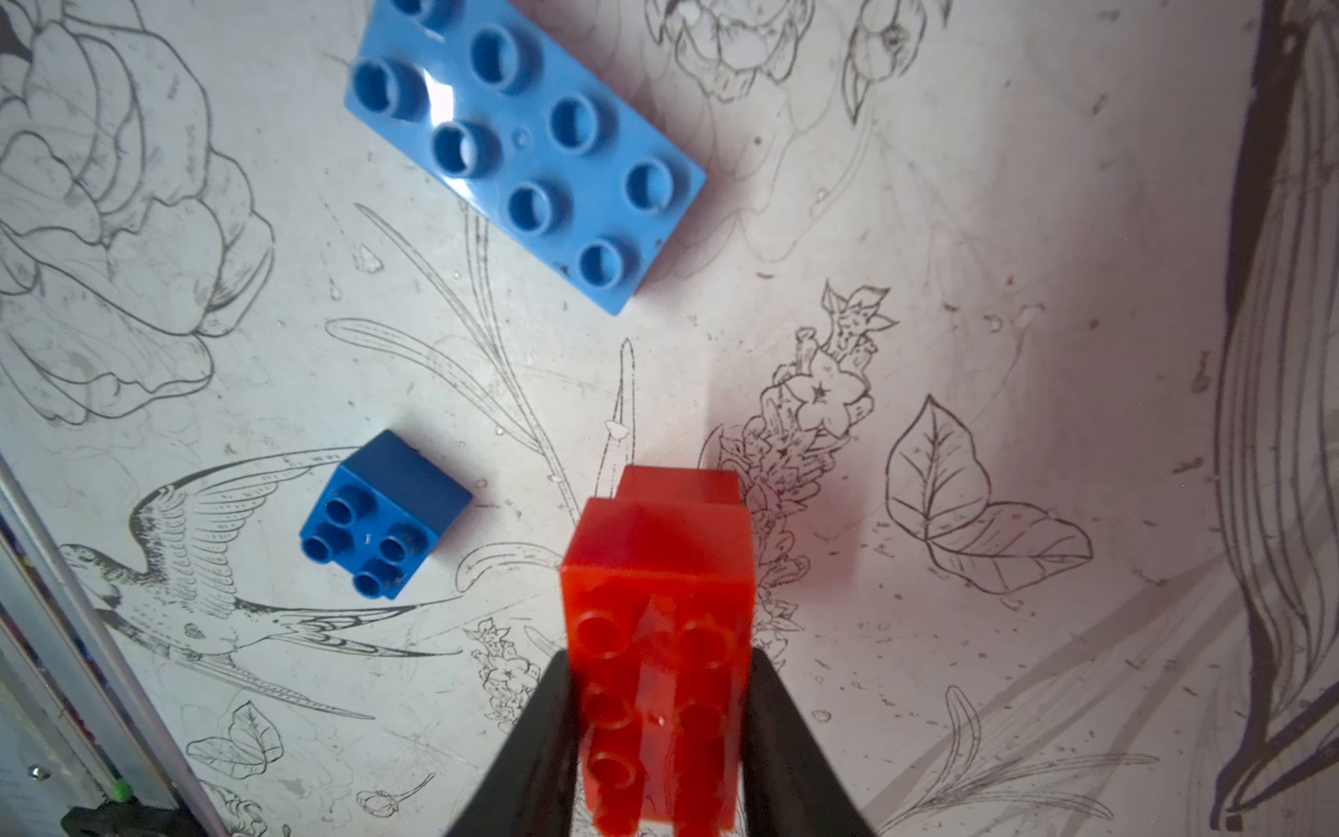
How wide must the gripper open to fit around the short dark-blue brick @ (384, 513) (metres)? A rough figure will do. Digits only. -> 0.03
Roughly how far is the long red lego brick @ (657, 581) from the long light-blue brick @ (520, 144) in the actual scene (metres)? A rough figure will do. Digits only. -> 0.08
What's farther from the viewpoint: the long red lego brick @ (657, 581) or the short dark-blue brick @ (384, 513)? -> short dark-blue brick
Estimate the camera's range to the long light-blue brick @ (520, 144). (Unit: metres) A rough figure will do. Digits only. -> 0.09
